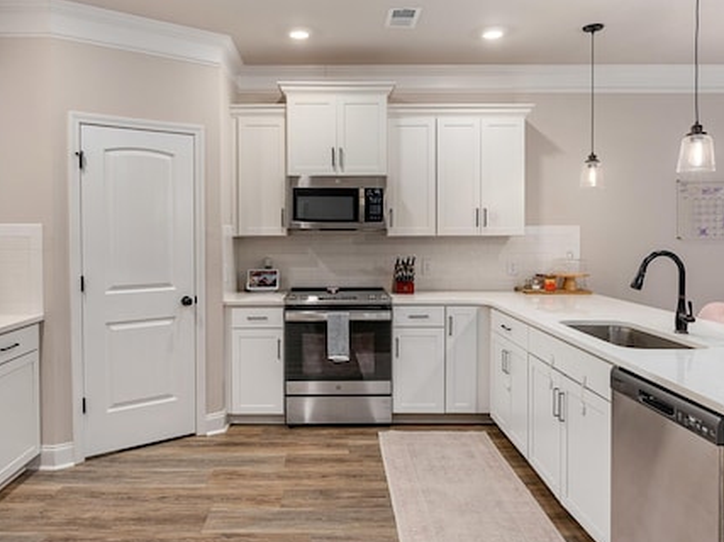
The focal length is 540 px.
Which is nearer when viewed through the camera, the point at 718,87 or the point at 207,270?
the point at 207,270

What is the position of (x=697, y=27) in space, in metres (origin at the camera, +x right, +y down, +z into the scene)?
(2.14, -1.56, 3.50)

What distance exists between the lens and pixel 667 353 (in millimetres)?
2220

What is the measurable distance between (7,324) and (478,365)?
117 inches

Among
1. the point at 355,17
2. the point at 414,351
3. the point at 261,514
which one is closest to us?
the point at 261,514

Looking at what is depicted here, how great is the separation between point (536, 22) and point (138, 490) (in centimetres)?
367

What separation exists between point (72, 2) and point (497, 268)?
3546mm

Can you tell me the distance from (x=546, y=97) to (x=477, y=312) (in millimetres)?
1932

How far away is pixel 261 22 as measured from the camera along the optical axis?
11.1 feet

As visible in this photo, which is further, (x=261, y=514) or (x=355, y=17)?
(x=355, y=17)

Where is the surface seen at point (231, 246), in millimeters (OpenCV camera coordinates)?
(-1035, -197, 4211)

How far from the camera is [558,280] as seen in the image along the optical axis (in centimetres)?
440

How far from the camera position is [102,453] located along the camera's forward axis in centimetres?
332

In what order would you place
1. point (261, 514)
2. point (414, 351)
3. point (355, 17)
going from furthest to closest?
point (414, 351)
point (355, 17)
point (261, 514)

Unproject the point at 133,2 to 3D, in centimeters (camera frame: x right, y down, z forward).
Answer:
(-134, -158, 304)

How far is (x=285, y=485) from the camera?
3.02 m

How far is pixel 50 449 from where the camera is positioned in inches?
124

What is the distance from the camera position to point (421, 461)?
131 inches

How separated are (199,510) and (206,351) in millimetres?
1184

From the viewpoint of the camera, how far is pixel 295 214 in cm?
405

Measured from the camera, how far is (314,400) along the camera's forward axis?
12.7ft

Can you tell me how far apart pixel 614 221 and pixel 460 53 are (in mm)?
1888

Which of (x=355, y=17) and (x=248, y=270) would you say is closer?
(x=355, y=17)
